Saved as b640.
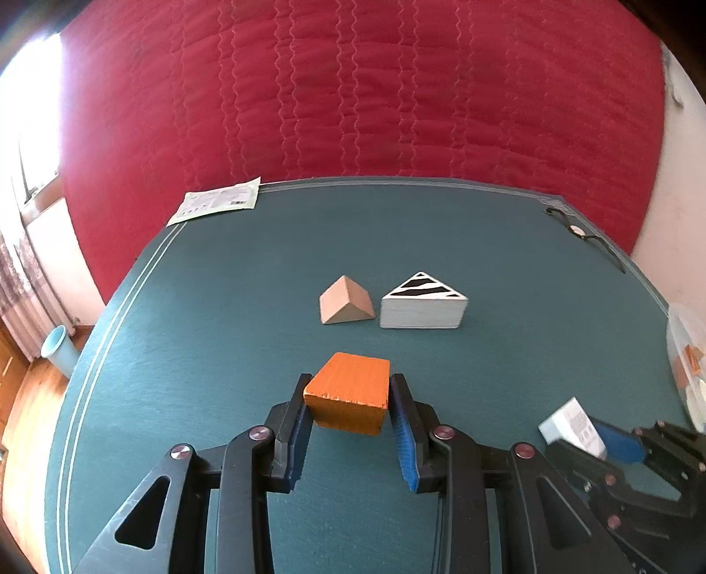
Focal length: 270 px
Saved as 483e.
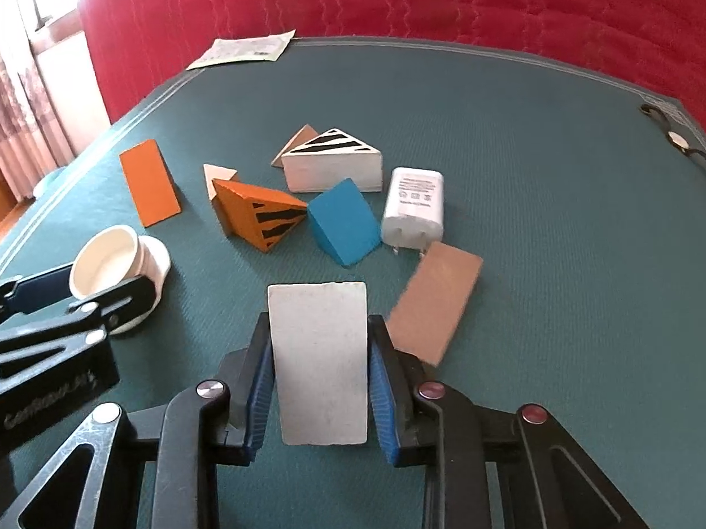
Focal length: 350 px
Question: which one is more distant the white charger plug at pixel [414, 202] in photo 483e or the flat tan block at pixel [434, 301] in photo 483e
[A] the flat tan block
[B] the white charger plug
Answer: [B]

